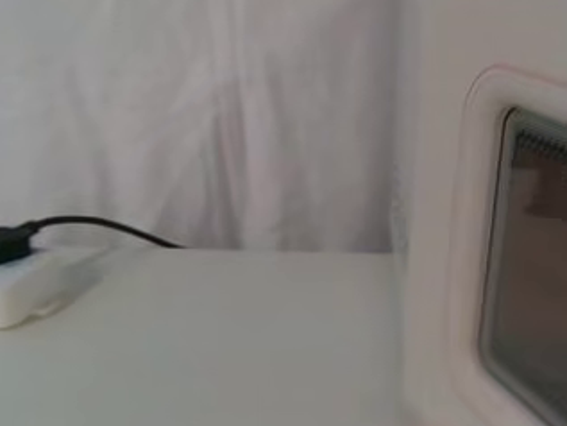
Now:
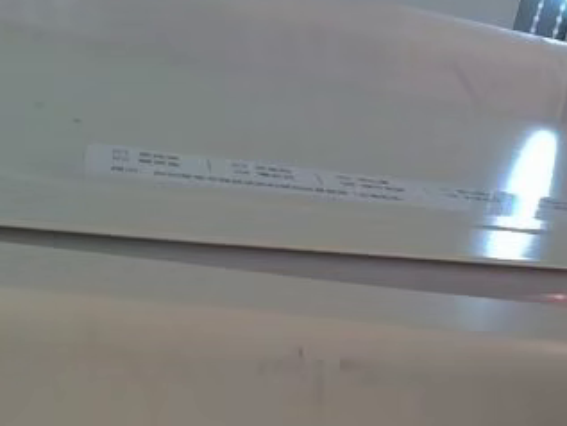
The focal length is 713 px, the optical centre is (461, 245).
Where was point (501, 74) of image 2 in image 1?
out of view
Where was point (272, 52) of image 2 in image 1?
out of view
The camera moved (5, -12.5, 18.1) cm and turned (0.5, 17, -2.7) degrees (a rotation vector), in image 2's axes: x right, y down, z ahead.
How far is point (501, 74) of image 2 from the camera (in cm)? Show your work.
Same point in image 1: out of view, so can't triangulate
Depth by eye ≈ 52.9 cm
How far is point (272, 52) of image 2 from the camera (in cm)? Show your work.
Same point in image 1: out of view, so can't triangulate
Depth by eye ≈ 45.9 cm
